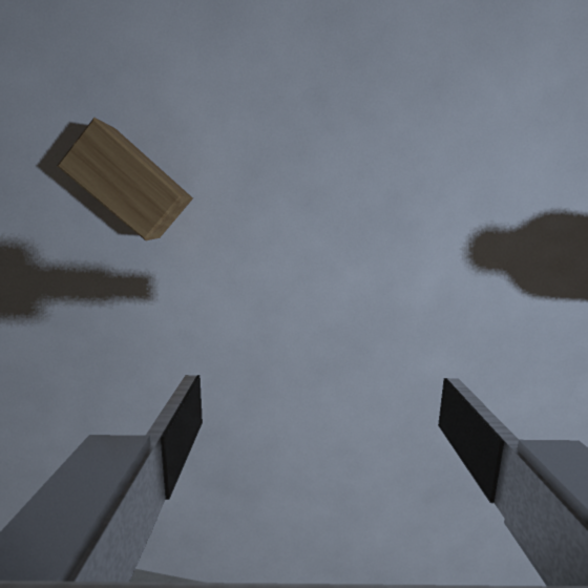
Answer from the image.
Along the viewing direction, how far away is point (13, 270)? about 25.0 centimetres
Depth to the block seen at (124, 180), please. about 21.1 centimetres
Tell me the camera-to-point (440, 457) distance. about 30.0 centimetres
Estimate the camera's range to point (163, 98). about 23.0 centimetres
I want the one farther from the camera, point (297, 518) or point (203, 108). point (297, 518)
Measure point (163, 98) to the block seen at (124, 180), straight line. about 6.4 centimetres
